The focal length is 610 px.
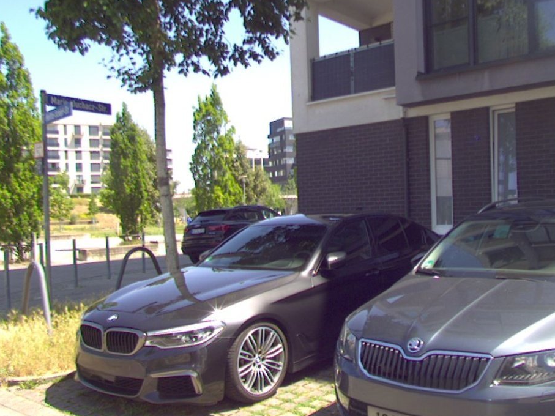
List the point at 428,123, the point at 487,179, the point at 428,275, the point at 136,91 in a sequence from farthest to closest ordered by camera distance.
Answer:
the point at 428,123 → the point at 487,179 → the point at 136,91 → the point at 428,275

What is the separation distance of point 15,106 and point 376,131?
45.3ft

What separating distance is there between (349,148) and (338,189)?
34.0 inches

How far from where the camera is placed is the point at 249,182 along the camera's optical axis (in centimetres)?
5167

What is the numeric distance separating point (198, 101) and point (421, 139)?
18.0 m

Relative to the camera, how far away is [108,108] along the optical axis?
834cm

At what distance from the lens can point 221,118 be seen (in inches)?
1107

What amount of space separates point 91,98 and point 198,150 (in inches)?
783

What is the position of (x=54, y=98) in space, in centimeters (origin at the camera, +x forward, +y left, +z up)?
(772, 268, 130)

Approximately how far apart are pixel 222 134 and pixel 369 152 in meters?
16.9

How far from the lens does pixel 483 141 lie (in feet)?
34.6

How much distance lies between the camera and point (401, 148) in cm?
1178

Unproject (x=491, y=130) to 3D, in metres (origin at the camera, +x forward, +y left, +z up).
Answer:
(10.58, -3.82, 1.35)

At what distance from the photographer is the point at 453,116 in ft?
36.0

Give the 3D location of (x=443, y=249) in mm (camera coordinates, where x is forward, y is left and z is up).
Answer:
(4767, -1332, -319)

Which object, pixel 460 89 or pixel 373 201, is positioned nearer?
pixel 460 89

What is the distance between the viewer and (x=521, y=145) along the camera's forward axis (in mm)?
10097

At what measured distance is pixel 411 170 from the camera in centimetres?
1160

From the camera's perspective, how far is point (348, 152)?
12.7m

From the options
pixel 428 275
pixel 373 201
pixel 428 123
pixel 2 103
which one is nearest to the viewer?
pixel 428 275

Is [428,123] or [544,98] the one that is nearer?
[544,98]

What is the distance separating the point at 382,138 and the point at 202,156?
16.5 metres

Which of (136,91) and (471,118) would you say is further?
(471,118)
